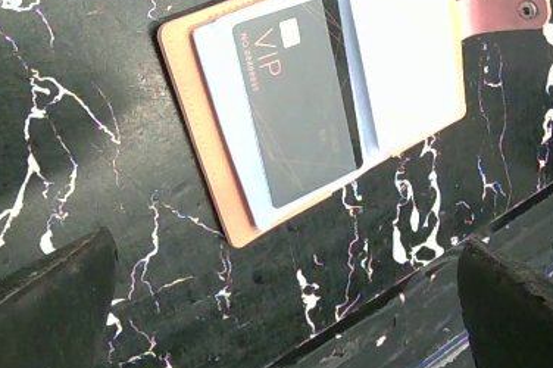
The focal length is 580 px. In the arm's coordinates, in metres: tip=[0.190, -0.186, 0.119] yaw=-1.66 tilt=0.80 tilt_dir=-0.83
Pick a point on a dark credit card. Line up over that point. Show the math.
Dark credit card: at (293, 56)
Where the gripper would land: (139, 151)
Offset right in the picture ≈ 0.067 m
Offset up in the picture ≈ 0.034 m
Picture right, in the arm's axes = (cos(yaw), sin(yaw)) = (cos(-1.66), sin(-1.66)) = (-0.089, -0.996)
Picture up, in the arm's axes = (-sin(yaw), cos(yaw)) = (0.996, -0.089)
Move = offset right · picture right + offset up · picture up = 0.067 · (-0.089, -0.996) + 0.034 · (0.996, -0.089) = (0.028, -0.070) m
Goal = tip + move = (0.190, -0.186) + (0.028, -0.070) = (0.218, -0.256) m
Distance to move = √(0.028² + (-0.070)²) = 0.075 m
Lined up before moving (within 0.02 m)? 0.075 ≥ 0.02, so no
